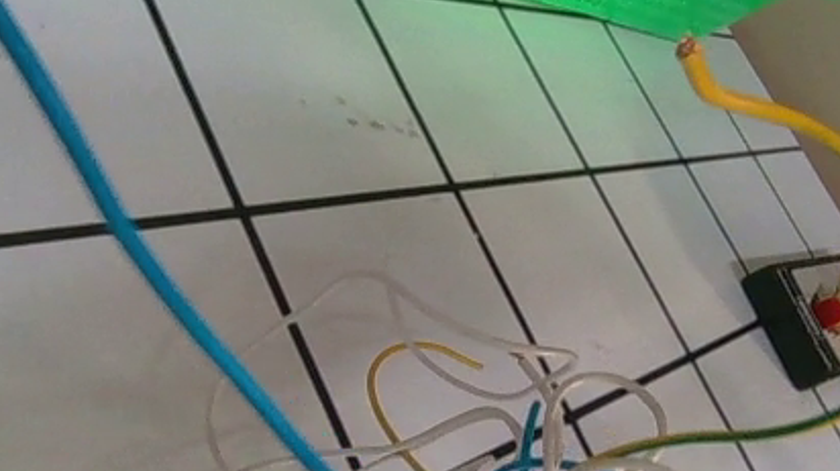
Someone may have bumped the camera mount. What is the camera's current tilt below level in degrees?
40

